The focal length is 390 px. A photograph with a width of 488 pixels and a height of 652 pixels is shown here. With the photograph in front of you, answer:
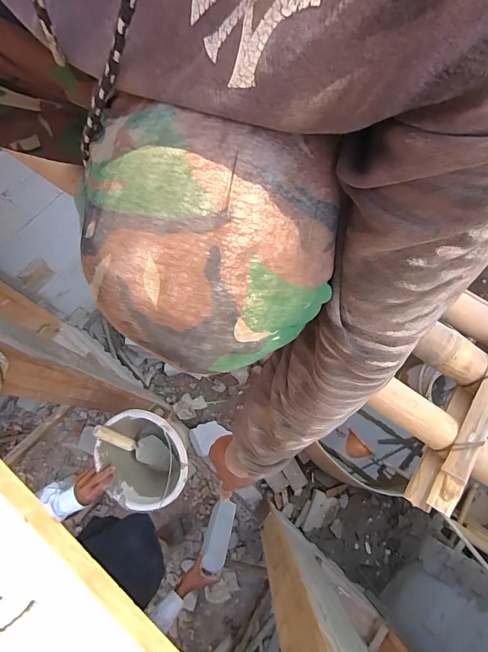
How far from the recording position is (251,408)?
1.362 feet

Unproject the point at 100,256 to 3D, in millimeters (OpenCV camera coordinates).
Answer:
(-74, -36, 200)

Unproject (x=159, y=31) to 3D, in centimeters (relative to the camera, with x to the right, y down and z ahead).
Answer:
(-4.4, -15.2, 20.1)

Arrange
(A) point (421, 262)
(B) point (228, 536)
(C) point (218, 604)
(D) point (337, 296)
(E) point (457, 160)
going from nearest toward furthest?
1. (E) point (457, 160)
2. (A) point (421, 262)
3. (D) point (337, 296)
4. (B) point (228, 536)
5. (C) point (218, 604)

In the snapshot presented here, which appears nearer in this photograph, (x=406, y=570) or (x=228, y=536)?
(x=228, y=536)

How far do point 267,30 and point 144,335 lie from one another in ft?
0.503

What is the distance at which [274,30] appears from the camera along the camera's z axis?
16.2 centimetres

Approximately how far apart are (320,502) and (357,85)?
265.2 centimetres

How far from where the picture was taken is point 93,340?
2.674 m

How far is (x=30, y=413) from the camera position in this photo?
254.2cm

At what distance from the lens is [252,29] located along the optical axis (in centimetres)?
16.7

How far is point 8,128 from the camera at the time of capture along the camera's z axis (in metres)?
0.539

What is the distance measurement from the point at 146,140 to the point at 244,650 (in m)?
2.668

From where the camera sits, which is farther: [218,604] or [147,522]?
[218,604]

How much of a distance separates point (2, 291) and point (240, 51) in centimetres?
174.3

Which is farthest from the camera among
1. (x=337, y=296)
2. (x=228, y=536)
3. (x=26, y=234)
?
(x=26, y=234)

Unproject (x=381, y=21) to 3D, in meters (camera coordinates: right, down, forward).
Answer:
(0.052, -0.115, 0.147)

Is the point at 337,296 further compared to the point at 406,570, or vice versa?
the point at 406,570

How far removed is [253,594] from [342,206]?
2.716 meters

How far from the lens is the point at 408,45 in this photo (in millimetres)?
144

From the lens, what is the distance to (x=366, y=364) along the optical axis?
28.6 centimetres

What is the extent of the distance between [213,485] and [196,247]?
2.499 metres

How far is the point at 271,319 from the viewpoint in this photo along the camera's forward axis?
223mm
